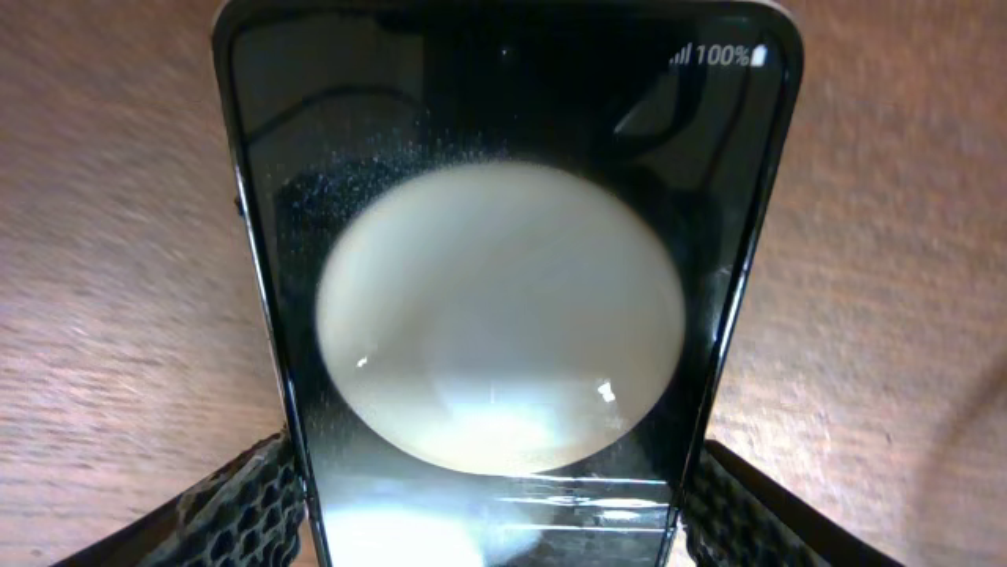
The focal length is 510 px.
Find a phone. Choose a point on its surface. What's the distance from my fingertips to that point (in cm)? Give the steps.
Where the fingertips would meet: pixel (499, 465), depth: about 9.5 cm
Phone: pixel (631, 93), depth: about 6.3 cm
Forward = object depth - fingertip depth = 6.3 - 9.5 = -3.2 cm
Right of the fingertips: about 1.7 cm
Down from the fingertips: about -5.7 cm
Straight-line distance = sqrt(forward^2 + right^2 + down^2) = sqrt((-3.2)^2 + 1.7^2 + (-5.7)^2) = 6.8 cm
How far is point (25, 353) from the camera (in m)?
0.10
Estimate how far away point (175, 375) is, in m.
0.11
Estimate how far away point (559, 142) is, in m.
0.07
